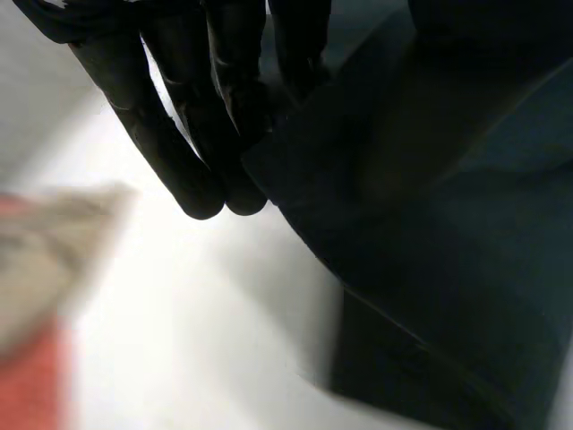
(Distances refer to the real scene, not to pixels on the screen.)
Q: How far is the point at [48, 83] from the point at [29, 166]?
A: 5.5 inches
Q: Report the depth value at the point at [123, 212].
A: 15.1 inches
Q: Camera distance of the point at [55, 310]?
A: 12.8 inches
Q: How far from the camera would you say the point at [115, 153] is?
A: 19.6 inches
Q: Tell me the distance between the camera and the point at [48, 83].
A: 22.3 inches
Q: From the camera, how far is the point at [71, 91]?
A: 23.2 inches
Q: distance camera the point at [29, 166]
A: 23.0 inches
